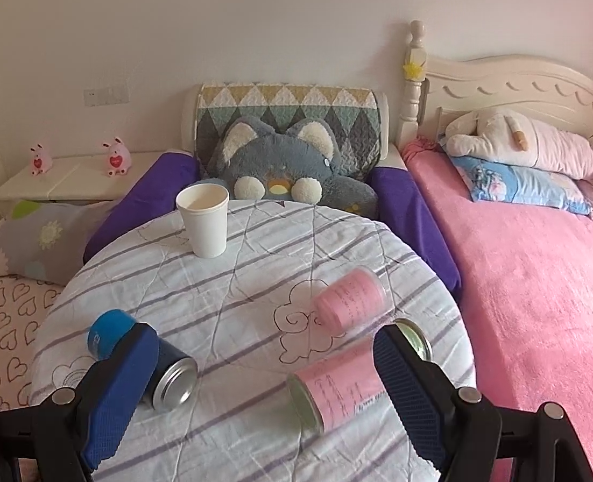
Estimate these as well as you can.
Say how far the round table at (248, 466) is from the nightstand at (71, 185). [centimeters] -> about 138.6 cm
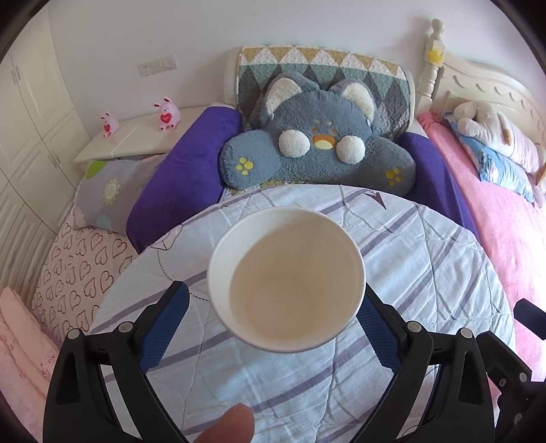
Say how far the white paper cup at (287, 279) is from the point at (270, 173). [centimeters] -> about 56.2 cm
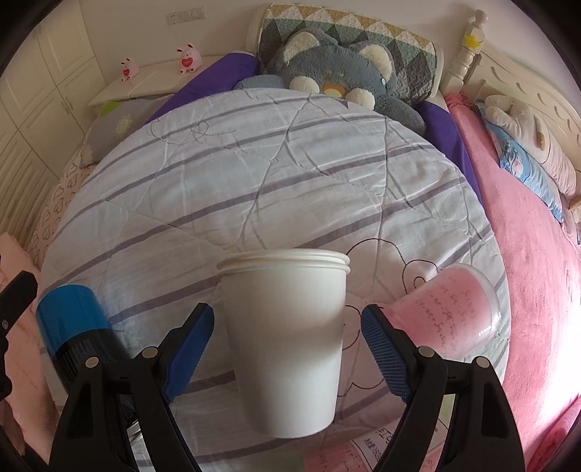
Say how far the pink cup at (454, 312) is from the round striped table at (254, 188). [centimeters] -> about 17.7 cm
